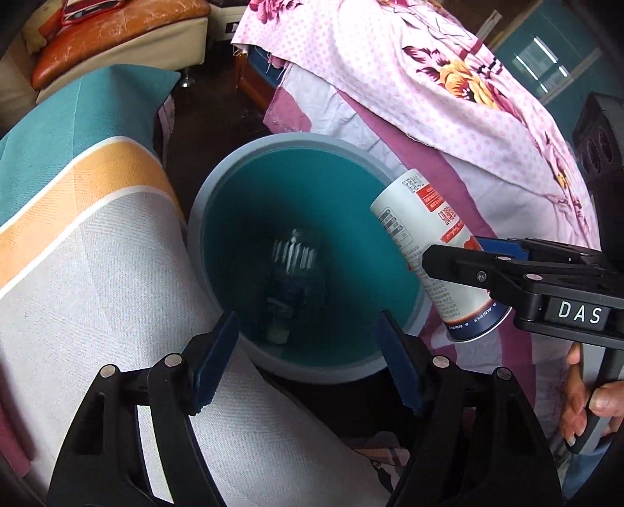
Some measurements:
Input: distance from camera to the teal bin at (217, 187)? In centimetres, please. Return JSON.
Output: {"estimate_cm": 18.3}
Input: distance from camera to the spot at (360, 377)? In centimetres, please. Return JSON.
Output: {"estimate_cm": 16.8}
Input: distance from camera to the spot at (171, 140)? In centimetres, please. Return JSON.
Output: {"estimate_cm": 68.6}
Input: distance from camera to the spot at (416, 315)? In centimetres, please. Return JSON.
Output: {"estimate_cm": 20.4}
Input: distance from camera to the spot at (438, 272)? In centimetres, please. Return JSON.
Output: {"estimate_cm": 11.5}
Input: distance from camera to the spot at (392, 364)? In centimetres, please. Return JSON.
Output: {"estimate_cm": 8.8}
